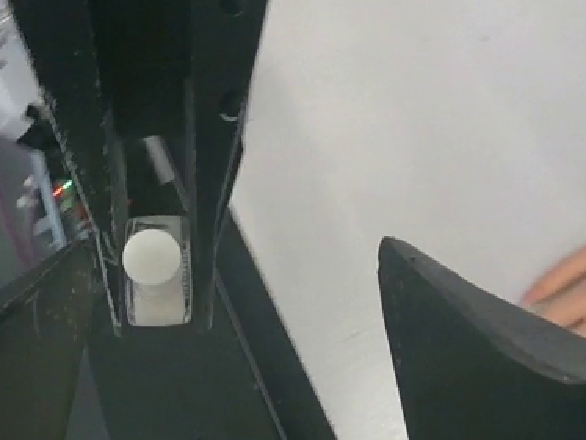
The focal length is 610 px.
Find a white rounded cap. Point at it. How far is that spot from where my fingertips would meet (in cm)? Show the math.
Where the fingertips would meet: at (235, 254), depth ~ 14.9 cm
White rounded cap: at (151, 259), depth ~ 18.9 cm
Ahead = object depth - fingertip depth = 18.9 - 14.9 = 4.0 cm
Right of the fingertips ~ -2.7 cm
Down from the fingertips ~ 0.6 cm
Distance = sqrt(ahead**2 + right**2 + down**2) = sqrt(4.0**2 + (-2.7)**2 + 0.6**2) = 4.9 cm
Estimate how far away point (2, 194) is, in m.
0.63
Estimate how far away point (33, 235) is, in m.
0.59
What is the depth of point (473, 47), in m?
0.55
